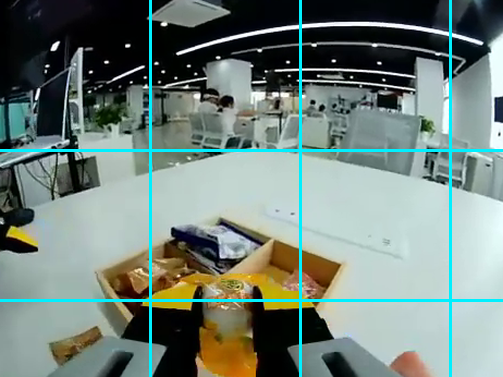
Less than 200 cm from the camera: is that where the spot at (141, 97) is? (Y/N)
N
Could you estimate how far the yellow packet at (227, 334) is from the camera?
9 cm from the camera.
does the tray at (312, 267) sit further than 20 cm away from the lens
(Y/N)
Y
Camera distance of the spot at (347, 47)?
I'd estimate 414 cm.
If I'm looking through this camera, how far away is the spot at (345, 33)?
353 cm, roughly.
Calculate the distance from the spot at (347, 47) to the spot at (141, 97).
About 492 cm, straight-line.
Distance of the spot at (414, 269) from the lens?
Estimated at 28 cm.
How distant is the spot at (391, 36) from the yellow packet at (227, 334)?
About 521 cm.
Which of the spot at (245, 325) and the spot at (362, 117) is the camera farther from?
The spot at (362, 117) sits farther back.
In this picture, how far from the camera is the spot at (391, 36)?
319 cm.
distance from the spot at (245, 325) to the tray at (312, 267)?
Somewhere around 19 cm.
